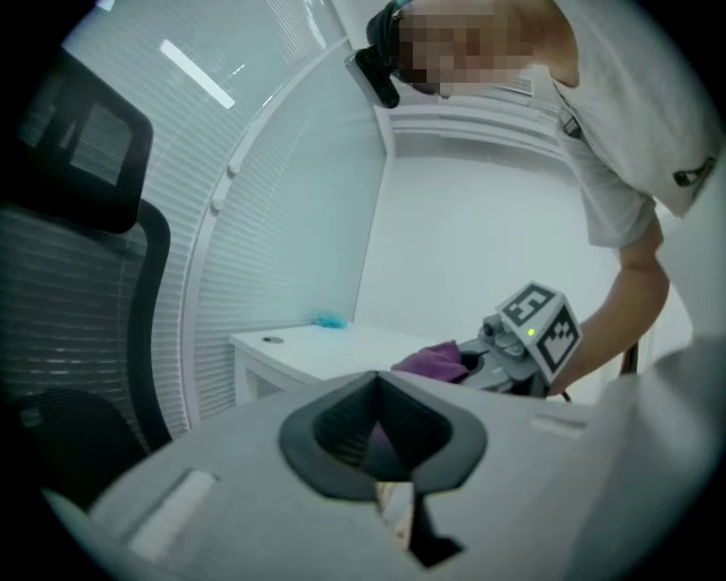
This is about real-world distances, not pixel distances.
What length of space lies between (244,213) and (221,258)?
0.139 metres

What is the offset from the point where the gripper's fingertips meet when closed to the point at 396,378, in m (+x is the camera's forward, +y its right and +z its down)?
(-0.013, 0.011, 0.001)

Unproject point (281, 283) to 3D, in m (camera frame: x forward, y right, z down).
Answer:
(0.577, -0.299, -0.024)

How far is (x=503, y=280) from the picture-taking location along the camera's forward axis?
1095 mm

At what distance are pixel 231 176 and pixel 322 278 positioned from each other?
0.555m

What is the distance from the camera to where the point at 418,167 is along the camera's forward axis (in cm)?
143.7

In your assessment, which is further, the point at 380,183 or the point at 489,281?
the point at 380,183

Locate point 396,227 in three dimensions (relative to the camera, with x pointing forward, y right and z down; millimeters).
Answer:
(1351, 261, -515)

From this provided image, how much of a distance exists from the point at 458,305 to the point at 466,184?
113.4 cm

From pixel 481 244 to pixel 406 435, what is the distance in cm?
148.9

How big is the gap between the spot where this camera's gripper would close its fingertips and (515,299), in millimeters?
173

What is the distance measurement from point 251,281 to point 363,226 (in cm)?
86.1

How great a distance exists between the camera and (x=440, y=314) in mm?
1162

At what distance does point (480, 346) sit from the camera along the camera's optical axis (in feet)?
0.597

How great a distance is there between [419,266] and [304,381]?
3.737ft

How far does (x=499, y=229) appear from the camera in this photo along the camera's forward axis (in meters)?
1.160

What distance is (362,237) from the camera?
3.757 feet

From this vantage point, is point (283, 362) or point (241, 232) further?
point (241, 232)

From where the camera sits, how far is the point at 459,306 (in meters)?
1.141

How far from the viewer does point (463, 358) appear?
19.2cm

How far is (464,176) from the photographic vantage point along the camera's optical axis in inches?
51.72

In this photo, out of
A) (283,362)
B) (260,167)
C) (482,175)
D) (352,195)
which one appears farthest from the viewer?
(482,175)

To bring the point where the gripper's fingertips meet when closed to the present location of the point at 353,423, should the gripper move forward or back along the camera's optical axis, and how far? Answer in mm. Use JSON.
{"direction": "back", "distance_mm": 31}

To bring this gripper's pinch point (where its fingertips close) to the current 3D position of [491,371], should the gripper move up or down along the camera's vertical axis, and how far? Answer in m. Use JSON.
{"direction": "down", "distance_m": 0.030}

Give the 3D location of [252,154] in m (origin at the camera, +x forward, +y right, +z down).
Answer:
(0.354, -0.318, -0.382)

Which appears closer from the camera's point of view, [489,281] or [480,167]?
[489,281]

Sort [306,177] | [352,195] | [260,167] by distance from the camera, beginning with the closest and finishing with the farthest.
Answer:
[260,167]
[306,177]
[352,195]
